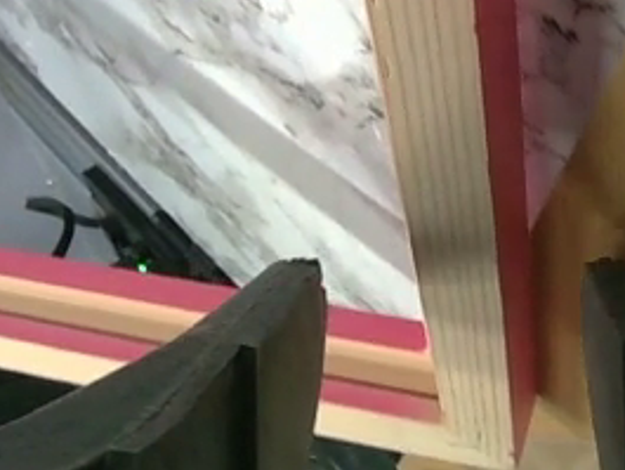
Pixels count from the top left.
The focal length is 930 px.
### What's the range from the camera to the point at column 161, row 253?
Approx. 50.9 centimeters

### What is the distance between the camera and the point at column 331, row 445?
Approx. 45.0 centimeters

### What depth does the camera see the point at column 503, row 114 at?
Approx. 13.2 centimeters

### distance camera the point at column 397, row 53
Approx. 12.6 centimeters

